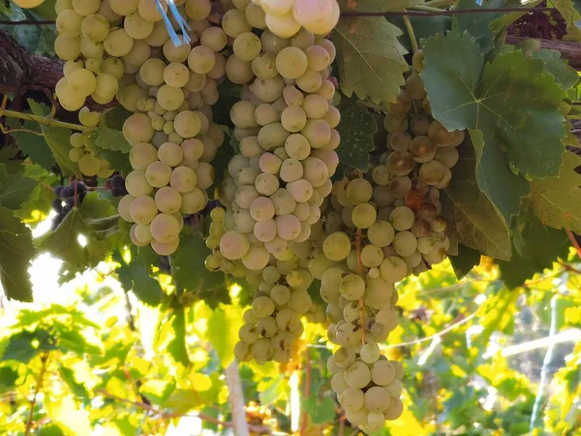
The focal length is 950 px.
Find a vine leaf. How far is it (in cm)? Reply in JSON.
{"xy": [498, 113], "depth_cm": 65.2}
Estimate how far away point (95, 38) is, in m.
0.561
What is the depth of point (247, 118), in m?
0.580
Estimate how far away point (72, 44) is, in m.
0.572
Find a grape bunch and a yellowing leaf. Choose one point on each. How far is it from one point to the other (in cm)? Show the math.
Grape bunch: pixel (382, 250), depth ≈ 66.2 cm
Yellowing leaf: pixel (370, 57), depth ≈ 63.3 cm
Gap in the image plane ≈ 12.9 cm
Depth gap = 66.2 - 63.3 = 2.9 cm
Total distance = sqrt(gap in the image plane^2 + depth gap^2) = sqrt(12.9^2 + 2.9^2) = 13.2 cm
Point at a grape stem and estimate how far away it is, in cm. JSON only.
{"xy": [359, 274], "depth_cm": 65.8}
